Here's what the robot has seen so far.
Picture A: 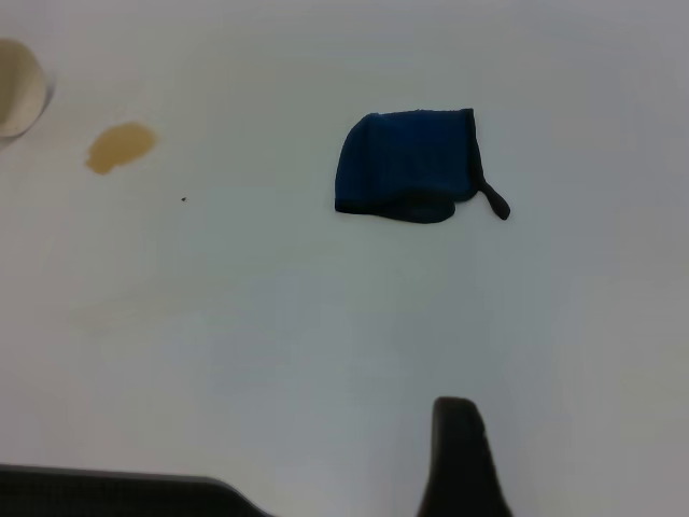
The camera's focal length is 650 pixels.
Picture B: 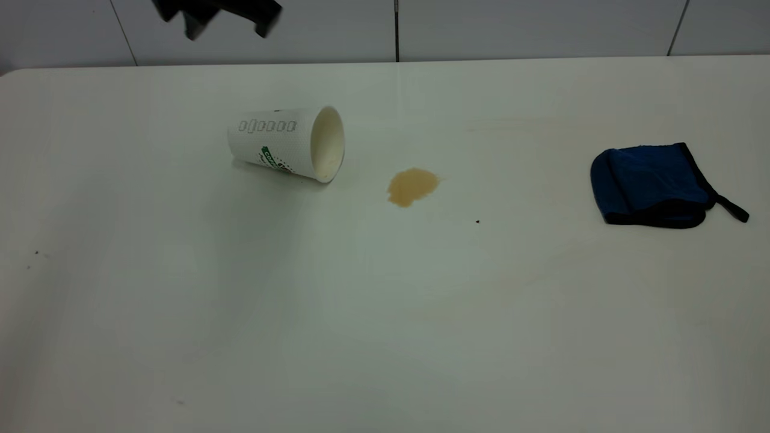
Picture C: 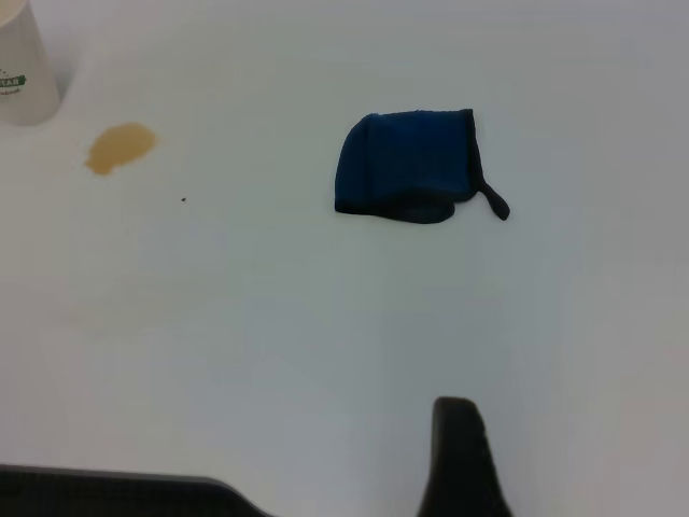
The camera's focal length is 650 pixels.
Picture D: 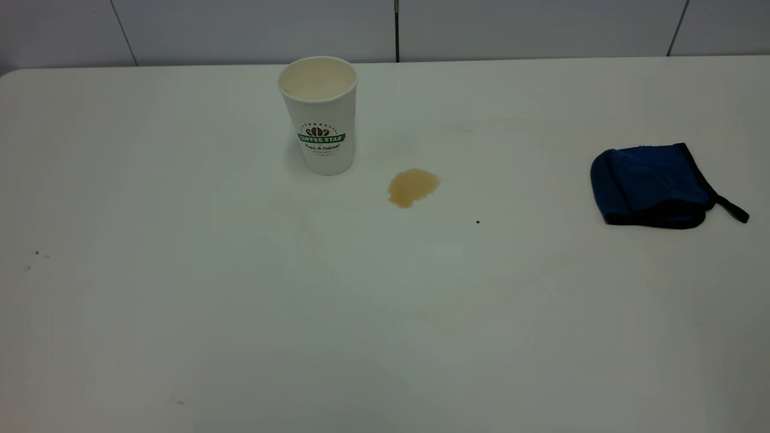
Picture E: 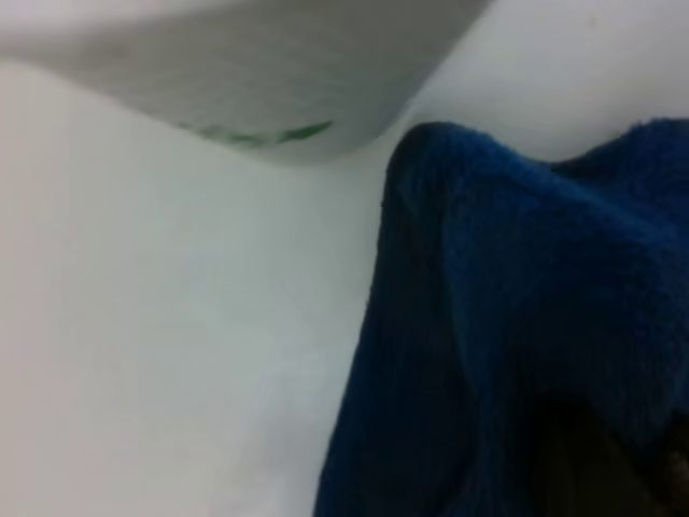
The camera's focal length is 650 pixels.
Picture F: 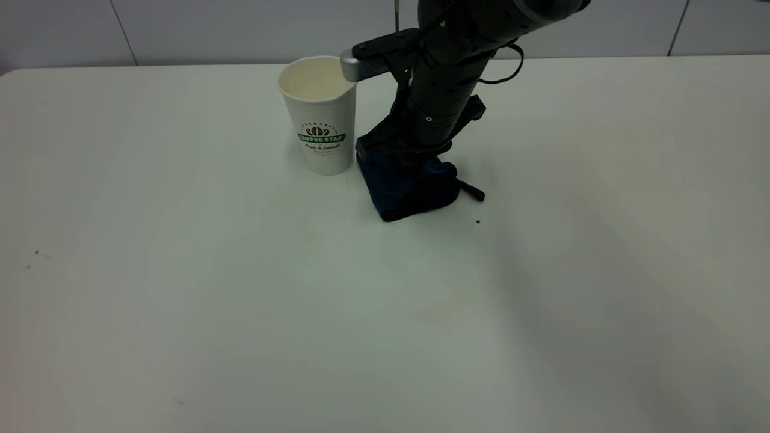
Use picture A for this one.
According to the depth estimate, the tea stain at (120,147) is 63.6 centimetres from the camera.
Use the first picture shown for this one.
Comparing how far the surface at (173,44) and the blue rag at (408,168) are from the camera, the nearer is the blue rag at (408,168).
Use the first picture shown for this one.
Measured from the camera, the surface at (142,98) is 67.0 centimetres away.
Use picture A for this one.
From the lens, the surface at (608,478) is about 46.6 centimetres away.
